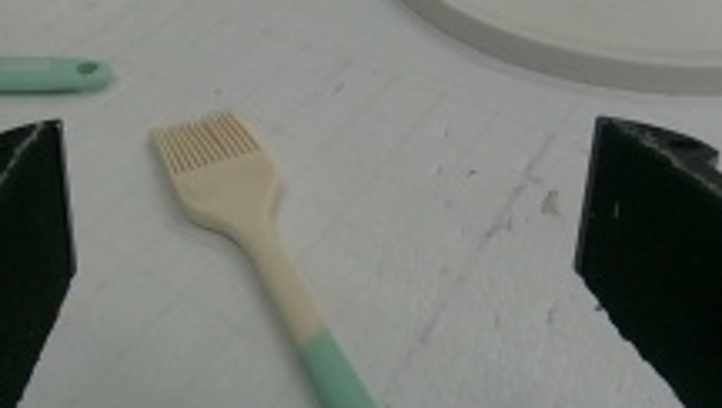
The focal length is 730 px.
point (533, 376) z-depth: 7 in.
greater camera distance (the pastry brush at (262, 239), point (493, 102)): Point (493, 102).
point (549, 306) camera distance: 8 in.
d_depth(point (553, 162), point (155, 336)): 2 in.
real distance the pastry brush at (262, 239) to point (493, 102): 4 in.
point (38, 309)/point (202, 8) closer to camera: Point (38, 309).
